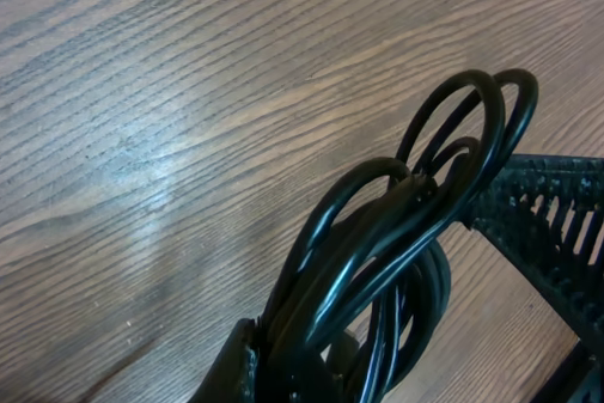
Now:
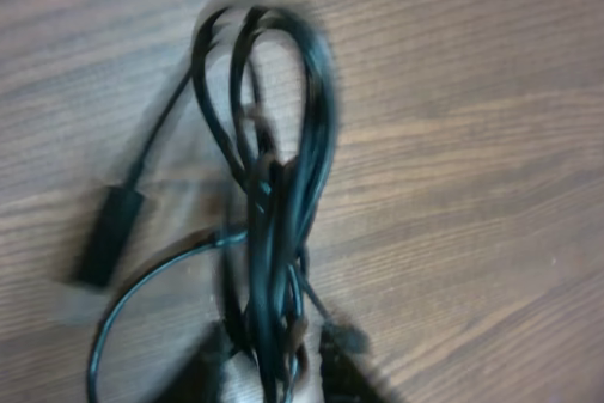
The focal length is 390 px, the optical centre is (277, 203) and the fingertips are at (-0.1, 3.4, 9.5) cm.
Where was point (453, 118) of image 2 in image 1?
[321, 81]
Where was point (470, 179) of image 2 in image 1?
[354, 133]
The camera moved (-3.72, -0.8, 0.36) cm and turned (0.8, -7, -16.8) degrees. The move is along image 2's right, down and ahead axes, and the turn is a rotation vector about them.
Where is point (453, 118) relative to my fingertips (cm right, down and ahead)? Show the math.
Same point in image 1: (321, 81)
Lens distortion: small
With the camera's turn undone = (321, 81) rotated by (-0.8, 7, 16.8) degrees = (403, 109)
Shift in x = 403 − 453 = -50 px
Pixels from centre = 403 − 277 = 126 px
Depth = (focal length × move right − pixels from centre × move ahead) ÷ shift = (390 × (-3.72) − 126 × 0.36) ÷ (-50) = (-1450.8 − 45.36) ÷ (-50) = -1496.16 ÷ (-50) = 29.9 cm
Right of the camera = (x − centre x) × depth ÷ focal length = (453 − 277) × 29.9 ÷ 390 = 13.5 cm
Down from the camera = (y − centre y) × depth ÷ focal length = (118 − 203) × 29.9 ÷ 390 = -6.5 cm
From the fingertips = (right, down, depth) − fingertips = (13.5, -6.5, 29.9) − (-0.1, 3.4, 9.5) = (13.6, -9.9, 20.4) cm
Is that point where the fingertips would close? no
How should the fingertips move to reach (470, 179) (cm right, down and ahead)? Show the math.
Same point in image 1: (354, 133)
Lens distortion: small
With the camera's turn undone = (354, 133) rotated by (-0.8, 7, 16.8) degrees = (421, 169)
Shift in x = 421 − 470 = -49 px
Pixels from centre = 421 − 277 = 144 px
Depth = (focal length × move right − pixels from centre × move ahead) ÷ shift = (390 × (-3.72) − 144 × 0.36) ÷ (-49) = (-1450.8 − 51.84) ÷ (-49) = -1502.64 ÷ (-49) = 30.7 cm
Right of the camera = (x − centre x) × depth ÷ focal length = (470 − 277) × 30.7 ÷ 390 = 15.2 cm
Down from the camera = (y − centre y) × depth ÷ focal length = (179 − 203) × 30.7 ÷ 390 = -1.9 cm
From the fingertips = (right, down, depth) − fingertips = (15.2, -1.9, 30.7) − (-0.1, 3.4, 9.5) = (15.3, -5.3, 21.2) cm
Is that point where the fingertips would close? no
